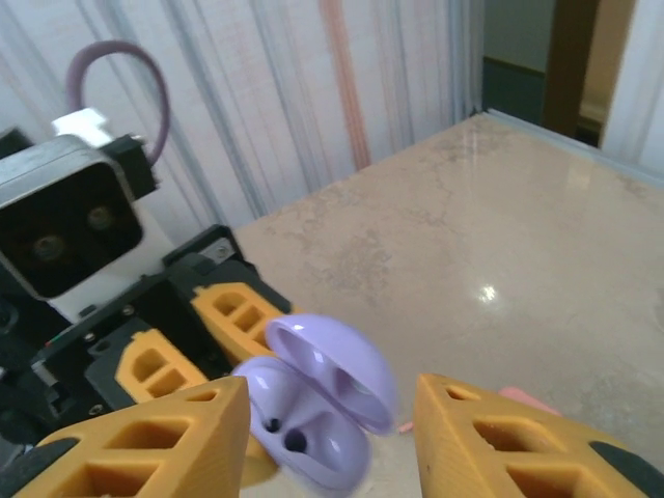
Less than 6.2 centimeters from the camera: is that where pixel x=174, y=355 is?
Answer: No.
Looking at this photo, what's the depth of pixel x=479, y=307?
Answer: 46.5 centimeters.
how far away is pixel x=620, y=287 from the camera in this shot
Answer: 44.1 centimeters.
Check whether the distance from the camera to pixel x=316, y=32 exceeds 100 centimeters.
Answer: No.
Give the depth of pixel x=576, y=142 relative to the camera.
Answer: 65.1 centimeters.
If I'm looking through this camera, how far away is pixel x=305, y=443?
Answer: 11.6 centimeters.
